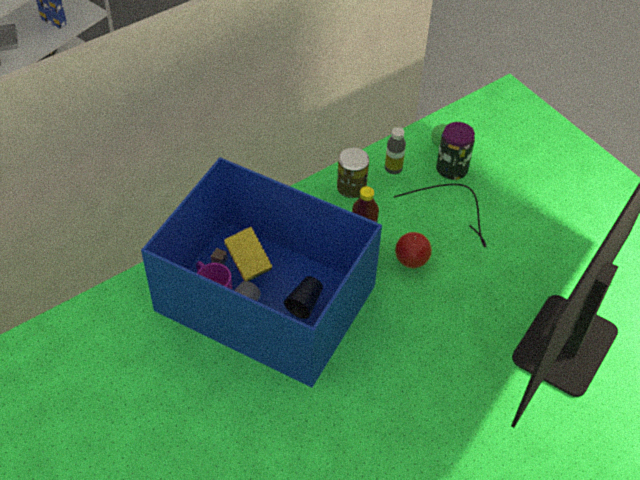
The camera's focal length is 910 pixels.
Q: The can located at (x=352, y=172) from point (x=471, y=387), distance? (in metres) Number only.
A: 0.58
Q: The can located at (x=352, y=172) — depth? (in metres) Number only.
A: 2.15
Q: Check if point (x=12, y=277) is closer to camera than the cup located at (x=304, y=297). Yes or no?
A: No
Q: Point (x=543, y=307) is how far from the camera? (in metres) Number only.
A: 2.03
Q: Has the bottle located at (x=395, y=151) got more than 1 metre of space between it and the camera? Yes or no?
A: Yes
